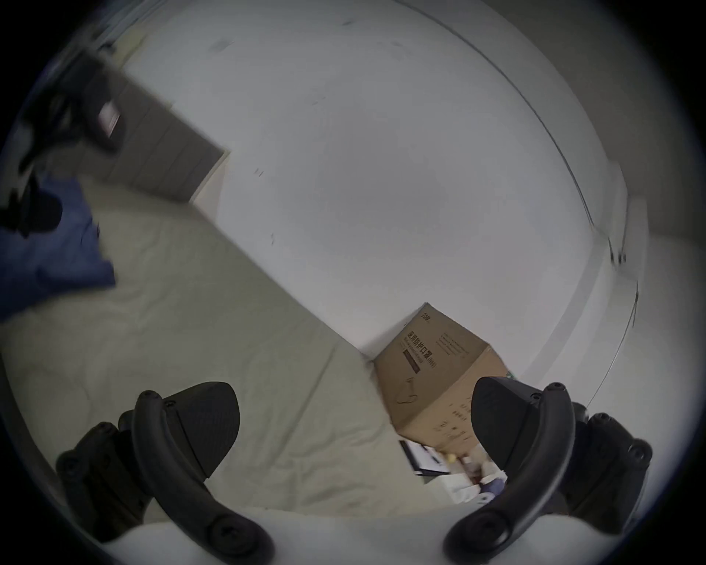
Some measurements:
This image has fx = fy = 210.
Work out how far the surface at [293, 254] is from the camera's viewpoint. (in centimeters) 112.1
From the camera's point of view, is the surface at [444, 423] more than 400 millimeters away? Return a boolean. true
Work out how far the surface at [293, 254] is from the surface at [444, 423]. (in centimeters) 110.7
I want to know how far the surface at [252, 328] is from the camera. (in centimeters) 60.6
